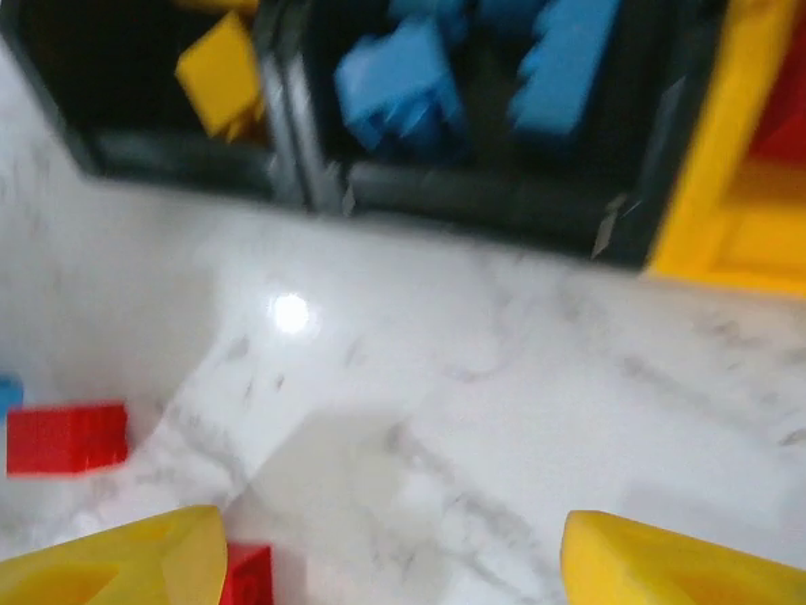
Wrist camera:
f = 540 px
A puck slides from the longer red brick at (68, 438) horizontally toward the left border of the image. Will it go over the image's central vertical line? no
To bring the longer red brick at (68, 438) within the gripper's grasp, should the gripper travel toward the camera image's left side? yes
